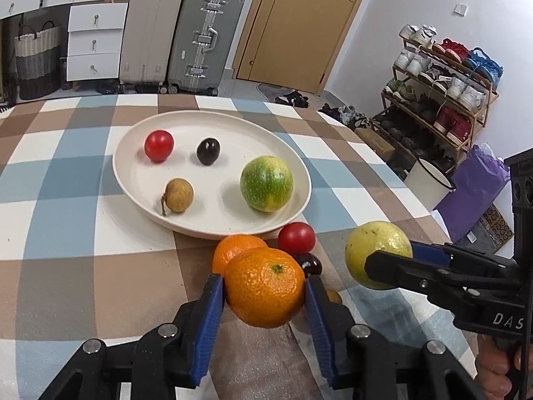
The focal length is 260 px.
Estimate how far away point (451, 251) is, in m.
0.168
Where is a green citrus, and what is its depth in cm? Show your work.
Location: (267, 184)
Opposite edges: (254, 159), (279, 209)
Size in pixels = sqrt((279 - 254)^2 + (209 - 159)^2) = 56 px
Physical size: about 4.9 cm
Distance = focal length * physical size / size in pixels = 260 * 4.9 / 56 = 22.8 cm
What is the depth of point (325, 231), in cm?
25.9
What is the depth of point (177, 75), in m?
1.386
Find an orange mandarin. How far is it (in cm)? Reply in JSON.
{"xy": [267, 287], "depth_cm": 11.0}
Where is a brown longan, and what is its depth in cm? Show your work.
Location: (178, 195)
Opposite edges: (175, 178), (178, 213)
Size in pixels = sqrt((178 - 175)^2 + (213 - 178)^2) = 35 px
Physical size: about 2.9 cm
Distance = focal length * physical size / size in pixels = 260 * 2.9 / 35 = 21.5 cm
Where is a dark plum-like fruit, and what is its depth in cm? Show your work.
Location: (209, 151)
Opposite edges: (199, 160), (218, 141)
Size in pixels = sqrt((218 - 199)^2 + (160 - 141)^2) = 27 px
Physical size: about 2.8 cm
Distance = focal length * physical size / size in pixels = 260 * 2.8 / 27 = 27.0 cm
